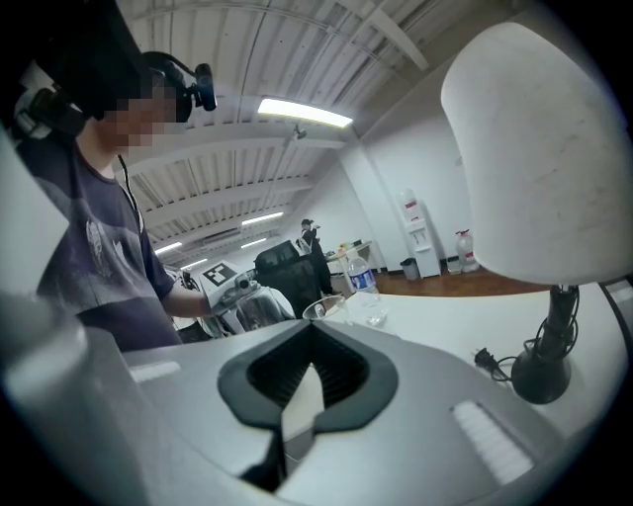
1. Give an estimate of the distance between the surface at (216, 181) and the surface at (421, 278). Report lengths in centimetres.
The distance of the surface at (216, 181) from the surface at (421, 278) is about 396.8 cm.
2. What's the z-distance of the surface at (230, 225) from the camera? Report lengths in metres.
The surface at (230, 225) lies at roughly 4.207 m from the camera.
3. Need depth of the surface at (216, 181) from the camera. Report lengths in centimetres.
The surface at (216, 181) sits 248.6 cm from the camera.
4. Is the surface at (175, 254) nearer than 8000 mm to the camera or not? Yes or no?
Yes
